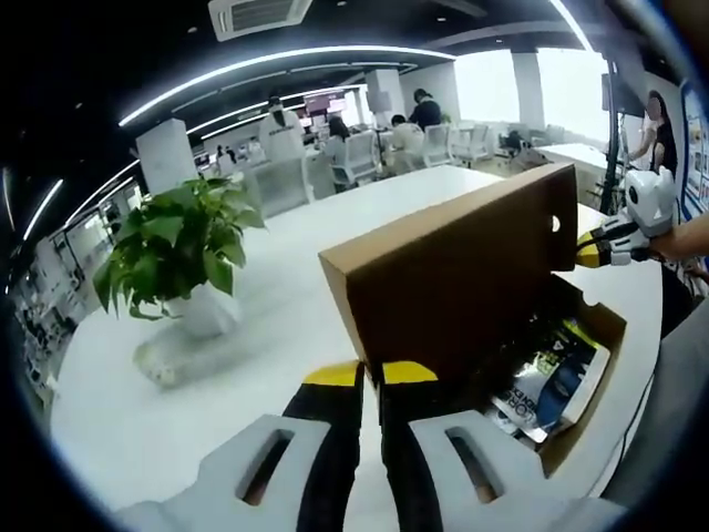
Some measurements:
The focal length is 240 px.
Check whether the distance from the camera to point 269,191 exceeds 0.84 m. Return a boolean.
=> True
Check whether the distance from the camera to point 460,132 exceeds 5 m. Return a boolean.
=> False
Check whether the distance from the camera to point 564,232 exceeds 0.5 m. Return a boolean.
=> False
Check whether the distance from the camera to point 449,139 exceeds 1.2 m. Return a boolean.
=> True
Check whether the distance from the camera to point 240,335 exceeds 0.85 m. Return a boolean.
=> False
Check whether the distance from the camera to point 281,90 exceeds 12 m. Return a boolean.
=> False
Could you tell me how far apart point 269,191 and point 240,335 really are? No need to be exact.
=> ~1.5 m
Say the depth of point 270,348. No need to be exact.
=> ~0.4 m
